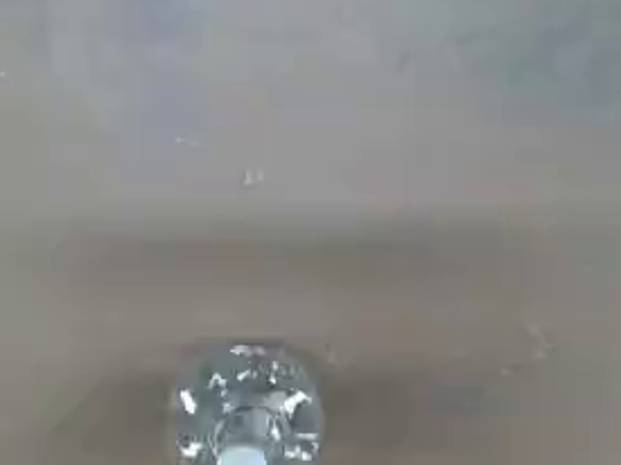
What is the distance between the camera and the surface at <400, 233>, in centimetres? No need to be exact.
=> 47
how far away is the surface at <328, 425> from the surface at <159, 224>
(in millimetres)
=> 145
